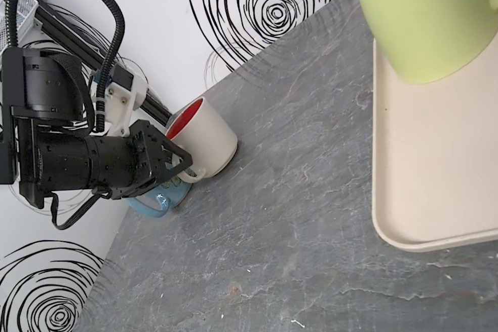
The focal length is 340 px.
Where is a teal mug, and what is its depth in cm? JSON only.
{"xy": [175, 195], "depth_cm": 56.9}
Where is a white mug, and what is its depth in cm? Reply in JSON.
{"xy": [199, 130], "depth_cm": 46.8}
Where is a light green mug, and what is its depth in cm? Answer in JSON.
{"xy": [432, 3], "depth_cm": 24.7}
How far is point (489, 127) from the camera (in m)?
0.235
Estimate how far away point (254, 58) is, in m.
0.640
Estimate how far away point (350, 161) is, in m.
0.325
